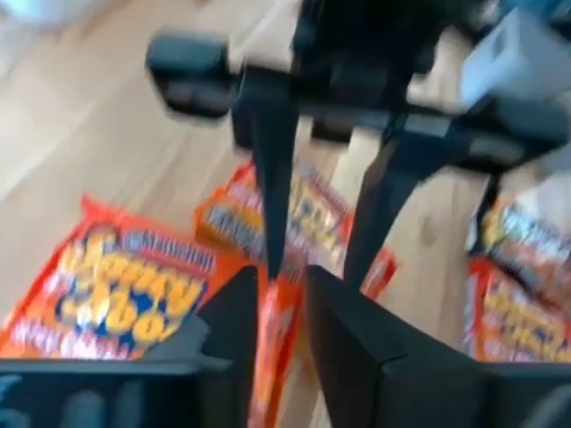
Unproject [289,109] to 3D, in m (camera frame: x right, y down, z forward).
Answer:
(0.001, -0.043, 0.161)

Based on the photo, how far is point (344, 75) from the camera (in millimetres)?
167

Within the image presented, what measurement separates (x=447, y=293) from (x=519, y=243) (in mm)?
89

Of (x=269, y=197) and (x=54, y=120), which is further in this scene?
(x=54, y=120)

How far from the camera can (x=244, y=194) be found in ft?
0.79

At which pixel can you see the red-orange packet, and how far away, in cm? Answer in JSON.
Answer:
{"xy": [277, 350], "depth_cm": 19.2}

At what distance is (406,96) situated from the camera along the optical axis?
6.93 inches

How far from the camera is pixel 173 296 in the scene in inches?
7.35

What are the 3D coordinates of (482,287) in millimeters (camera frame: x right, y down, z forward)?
(165, 62, 340)

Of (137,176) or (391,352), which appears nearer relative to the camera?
(391,352)

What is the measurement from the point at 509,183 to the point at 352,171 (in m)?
0.25

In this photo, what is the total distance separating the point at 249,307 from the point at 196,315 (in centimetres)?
1.1

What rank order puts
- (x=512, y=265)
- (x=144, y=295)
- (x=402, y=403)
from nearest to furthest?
1. (x=402, y=403)
2. (x=144, y=295)
3. (x=512, y=265)

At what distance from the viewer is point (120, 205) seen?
233 millimetres

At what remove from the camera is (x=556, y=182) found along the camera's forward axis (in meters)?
0.56

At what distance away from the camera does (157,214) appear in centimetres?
24.3

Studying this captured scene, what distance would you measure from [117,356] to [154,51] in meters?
0.13

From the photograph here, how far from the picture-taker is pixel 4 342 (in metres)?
0.16
